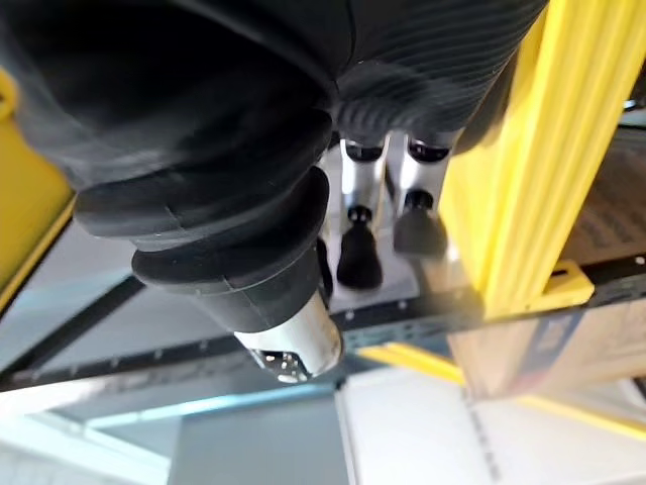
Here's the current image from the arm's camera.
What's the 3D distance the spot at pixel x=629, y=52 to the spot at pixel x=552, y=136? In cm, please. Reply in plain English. As the crow flies, the spot at pixel x=629, y=52 to the spot at pixel x=552, y=136 is 5.5 cm.
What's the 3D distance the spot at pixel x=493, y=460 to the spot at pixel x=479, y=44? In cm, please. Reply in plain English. As the crow flies, the spot at pixel x=493, y=460 to the spot at pixel x=479, y=44 is 142.6 cm.
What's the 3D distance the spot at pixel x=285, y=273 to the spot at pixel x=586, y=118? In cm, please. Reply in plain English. As the crow flies, the spot at pixel x=285, y=273 to the spot at pixel x=586, y=118 is 23.2 cm.
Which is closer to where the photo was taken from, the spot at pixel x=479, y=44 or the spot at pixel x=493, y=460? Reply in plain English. Comparing the spot at pixel x=479, y=44 with the spot at pixel x=493, y=460, the nearer to the camera is the spot at pixel x=479, y=44.
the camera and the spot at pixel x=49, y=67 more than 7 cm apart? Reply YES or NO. NO
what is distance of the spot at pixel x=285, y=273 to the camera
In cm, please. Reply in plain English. The camera is separated from the spot at pixel x=285, y=273 by 8.8 cm.
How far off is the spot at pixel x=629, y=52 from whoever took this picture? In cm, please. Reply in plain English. From the lens, the spot at pixel x=629, y=52 is about 16.7 cm away.
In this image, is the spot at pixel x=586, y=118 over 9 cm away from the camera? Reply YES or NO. YES
